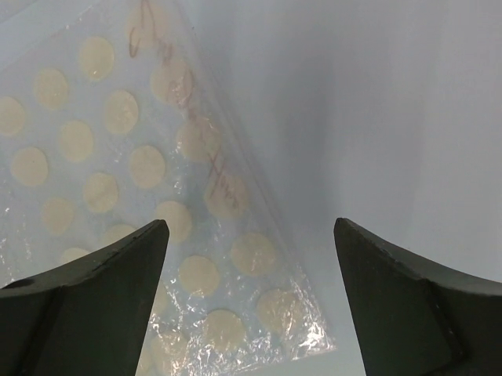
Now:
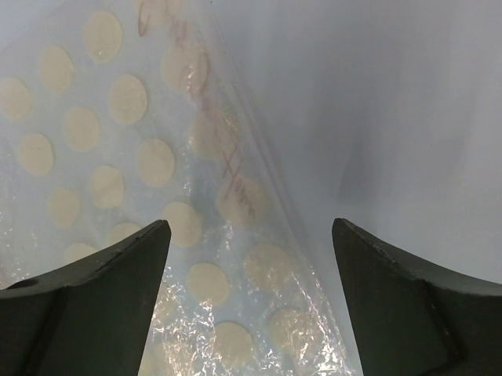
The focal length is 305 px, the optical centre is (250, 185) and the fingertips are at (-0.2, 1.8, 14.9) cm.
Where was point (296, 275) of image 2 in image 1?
[279, 258]
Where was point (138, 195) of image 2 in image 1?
[131, 197]
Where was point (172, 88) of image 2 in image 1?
[161, 101]
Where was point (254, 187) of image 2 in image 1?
[237, 182]
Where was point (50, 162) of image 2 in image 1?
[45, 173]
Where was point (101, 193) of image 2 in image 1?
[95, 199]
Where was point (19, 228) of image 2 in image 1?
[13, 238]
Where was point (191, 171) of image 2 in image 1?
[180, 172]
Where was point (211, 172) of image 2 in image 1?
[198, 172]
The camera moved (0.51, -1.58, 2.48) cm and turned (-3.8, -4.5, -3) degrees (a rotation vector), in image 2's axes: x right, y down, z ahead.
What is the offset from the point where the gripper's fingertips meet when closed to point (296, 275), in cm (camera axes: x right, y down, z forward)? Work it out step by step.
Same point in image 1: (279, 258)
Lens distortion: small
With the camera's turn undone = (279, 258) rotated by (3.8, 4.5, 3) degrees = (299, 240)
Disparity in y = 240 - 275 = -35 px
Pixels from centre = 240 - 185 = 55 px
Depth = (focal length * move down - pixels from centre * move ahead) / disparity = (305 * (-1.58) - 55 * 2.48) / (-35) = (-481.9 - 136.4) / (-35) = -618.3 / (-35) = 17.7 cm
Right of the camera = (x - centre x) * depth / focal length = (296 - 250) * 17.7 / 305 = 2.7 cm
Down from the camera = (y - centre y) * depth / focal length = (275 - 185) * 17.7 / 305 = 5.2 cm
Offset = (right, down, depth) - fingertips = (2.7, 5.2, 17.7) - (-0.2, 1.8, 14.9) = (2.9, 3.4, 2.8) cm
If I closed now, would that point be between the fingertips? no
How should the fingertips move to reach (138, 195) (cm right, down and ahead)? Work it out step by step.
Same point in image 1: (131, 197)
Lens distortion: small
With the camera's turn undone = (131, 197) rotated by (3.8, 4.5, 3) degrees = (158, 171)
Disparity in y = 171 - 195 = -24 px
Pixels from centre = 171 - 185 = -14 px
Depth = (focal length * move down - pixels from centre * move ahead) / disparity = (305 * (-1.58) - (-14) * 2.48) / (-24) = (-481.9 - (-34.72)) / (-24) = -447.18 / (-24) = 18.6 cm
Right of the camera = (x - centre x) * depth / focal length = (138 - 250) * 18.6 / 305 = -6.8 cm
Down from the camera = (y - centre y) * depth / focal length = (195 - 185) * 18.6 / 305 = 0.6 cm
Offset = (right, down, depth) - fingertips = (-6.8, 0.6, 18.6) - (-0.2, 1.8, 14.9) = (-6.6, -1.2, 3.7) cm
If I closed now, would that point be between the fingertips? no
